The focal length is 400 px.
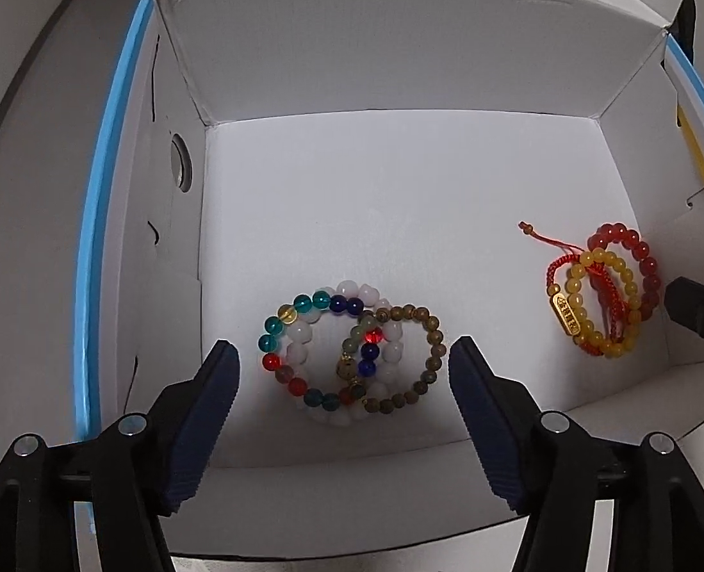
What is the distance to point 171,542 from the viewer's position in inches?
3.45

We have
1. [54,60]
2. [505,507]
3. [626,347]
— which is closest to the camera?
[505,507]

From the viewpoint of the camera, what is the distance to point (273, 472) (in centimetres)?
18.3

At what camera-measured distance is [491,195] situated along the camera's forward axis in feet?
0.809

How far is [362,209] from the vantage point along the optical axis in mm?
237

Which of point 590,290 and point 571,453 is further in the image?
point 590,290

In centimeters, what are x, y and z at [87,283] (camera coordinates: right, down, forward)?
(-7.8, 0.1, 9.8)

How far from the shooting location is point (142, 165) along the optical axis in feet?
0.456

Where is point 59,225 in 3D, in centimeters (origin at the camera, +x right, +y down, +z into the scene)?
(-92.6, -17.0, 98.5)

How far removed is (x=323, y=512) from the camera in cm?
11.9

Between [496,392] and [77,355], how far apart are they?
0.113m

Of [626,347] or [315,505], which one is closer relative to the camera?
[315,505]

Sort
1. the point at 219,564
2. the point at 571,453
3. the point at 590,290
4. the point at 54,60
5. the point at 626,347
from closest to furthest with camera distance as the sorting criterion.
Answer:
the point at 571,453, the point at 219,564, the point at 626,347, the point at 590,290, the point at 54,60

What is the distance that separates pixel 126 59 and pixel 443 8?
0.532 ft

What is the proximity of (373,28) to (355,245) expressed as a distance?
0.126 meters

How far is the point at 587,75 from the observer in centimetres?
22.3

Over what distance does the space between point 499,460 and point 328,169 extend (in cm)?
20.5

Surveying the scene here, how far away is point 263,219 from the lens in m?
0.230

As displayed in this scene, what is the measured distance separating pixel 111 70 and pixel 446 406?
63.70 inches

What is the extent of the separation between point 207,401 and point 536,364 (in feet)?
0.653

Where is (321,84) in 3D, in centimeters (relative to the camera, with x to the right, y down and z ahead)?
(-1.9, -12.6, 22.3)

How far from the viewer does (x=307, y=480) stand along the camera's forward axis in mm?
163

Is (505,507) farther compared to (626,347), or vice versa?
(626,347)
